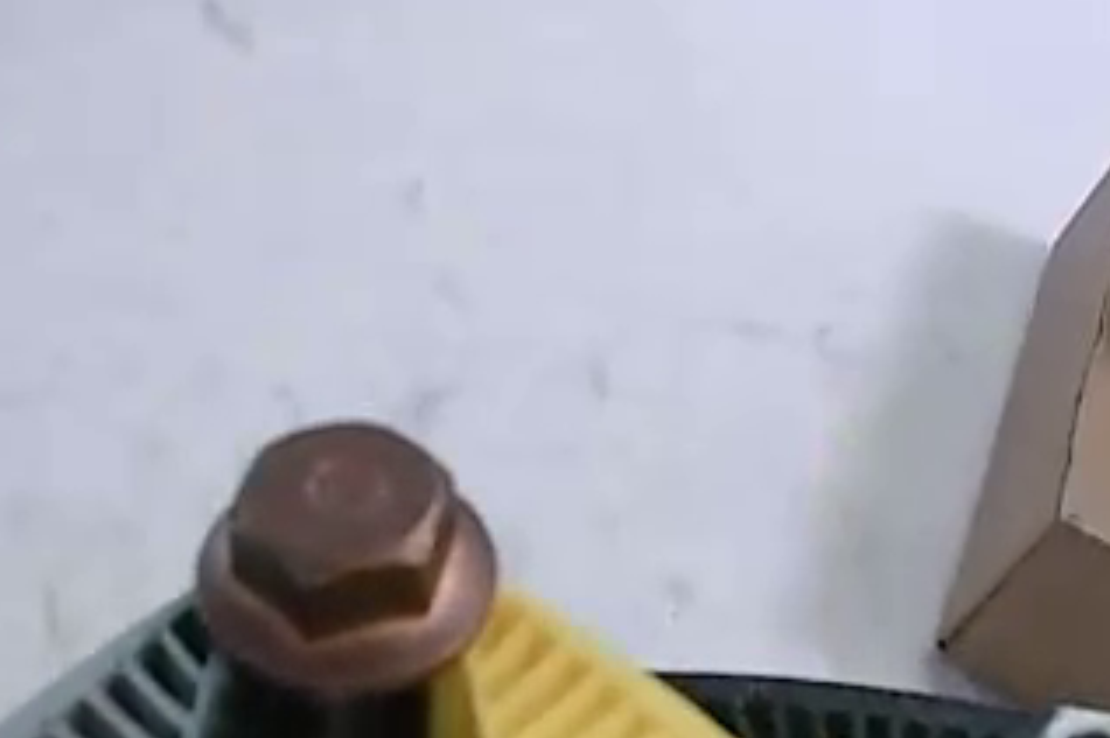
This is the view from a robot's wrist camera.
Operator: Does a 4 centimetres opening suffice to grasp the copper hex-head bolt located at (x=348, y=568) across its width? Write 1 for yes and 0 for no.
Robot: 1
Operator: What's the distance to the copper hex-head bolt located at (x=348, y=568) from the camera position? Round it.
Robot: Around 4 inches.
